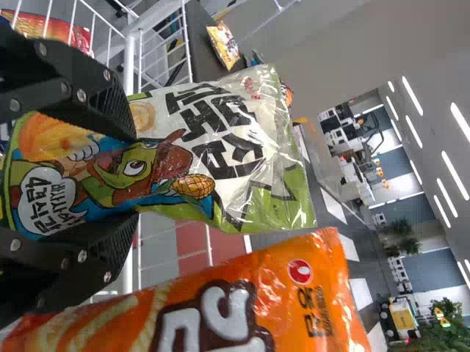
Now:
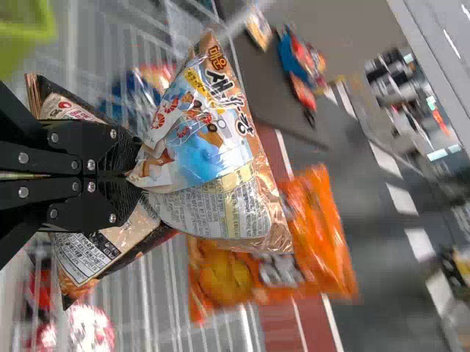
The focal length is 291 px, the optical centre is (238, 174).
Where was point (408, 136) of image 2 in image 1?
[355, 187]
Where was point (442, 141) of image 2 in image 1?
[383, 194]
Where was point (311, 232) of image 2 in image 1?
out of view
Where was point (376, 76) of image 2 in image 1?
[330, 129]
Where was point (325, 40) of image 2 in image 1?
[292, 77]
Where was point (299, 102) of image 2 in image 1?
hidden
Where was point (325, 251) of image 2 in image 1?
out of view
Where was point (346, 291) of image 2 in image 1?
out of view
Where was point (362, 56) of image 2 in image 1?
[325, 99]
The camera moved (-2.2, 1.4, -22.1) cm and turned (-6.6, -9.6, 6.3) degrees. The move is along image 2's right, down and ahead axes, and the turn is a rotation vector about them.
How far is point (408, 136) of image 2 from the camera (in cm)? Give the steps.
Same point in image 1: (355, 187)
Lens distortion: small
With the camera's turn undone = (355, 187) rotated by (6.6, 9.6, -6.3) degrees = (416, 136)
Shift in x = 416 - 408 = 8 px, too small to triangulate
Depth ≈ 634.6 cm
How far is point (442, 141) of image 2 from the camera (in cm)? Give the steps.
Same point in image 1: (383, 194)
Lens distortion: small
With the camera's turn undone = (383, 194) rotated by (6.6, 9.6, -6.3) degrees = (450, 140)
Shift in x = 450 - 442 = 8 px, too small to triangulate
Depth ≈ 665.4 cm
